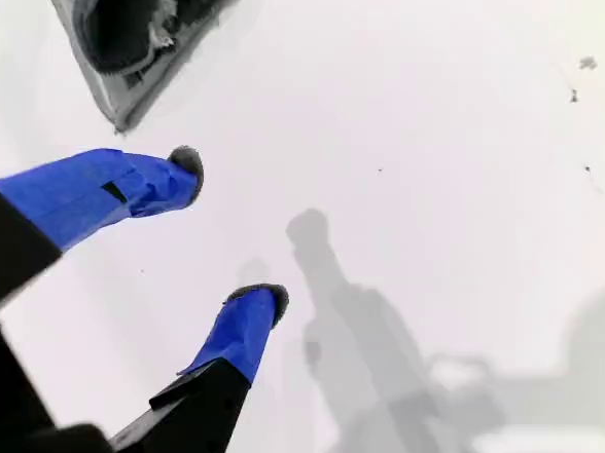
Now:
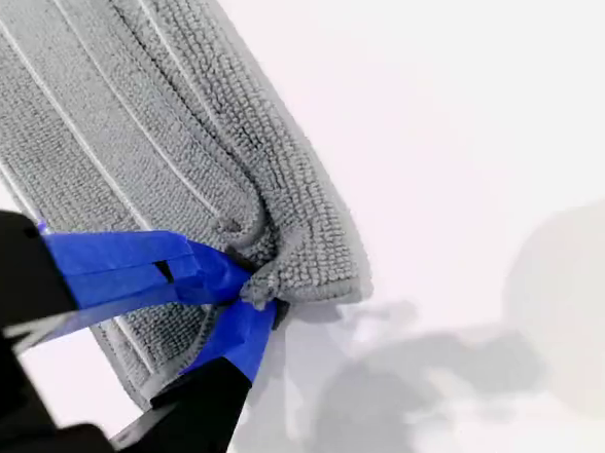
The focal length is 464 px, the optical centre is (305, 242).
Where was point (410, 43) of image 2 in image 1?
out of view
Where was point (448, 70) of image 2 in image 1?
out of view
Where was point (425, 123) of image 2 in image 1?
out of view
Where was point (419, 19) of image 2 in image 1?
out of view
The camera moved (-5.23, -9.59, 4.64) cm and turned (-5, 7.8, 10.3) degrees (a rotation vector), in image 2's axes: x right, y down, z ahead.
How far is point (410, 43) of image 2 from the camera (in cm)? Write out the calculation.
In image 1: out of view, so can't triangulate
Estimated depth ~ 12.3 cm
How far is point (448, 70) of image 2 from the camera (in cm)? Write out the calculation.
In image 1: out of view, so can't triangulate
Estimated depth ~ 12.0 cm
